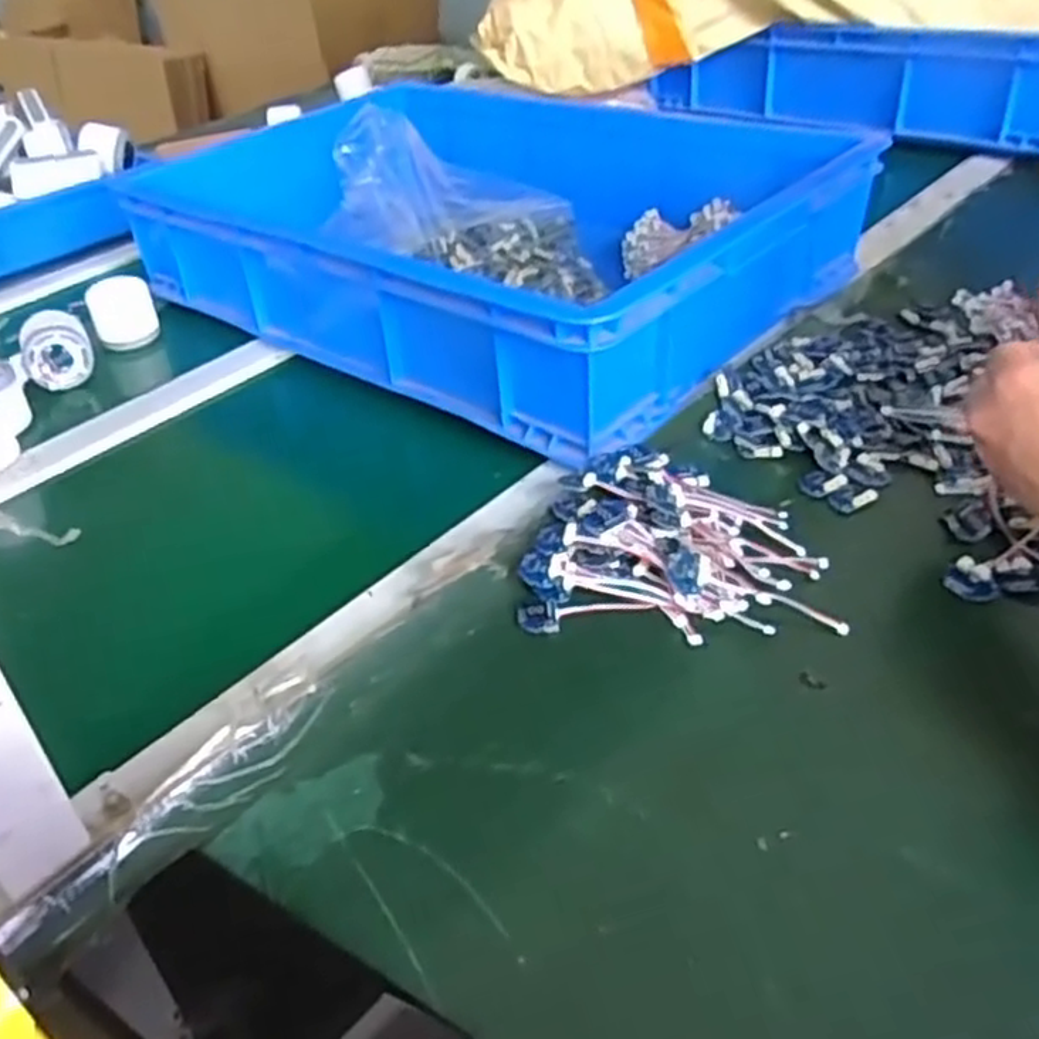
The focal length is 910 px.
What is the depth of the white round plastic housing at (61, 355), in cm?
81.9
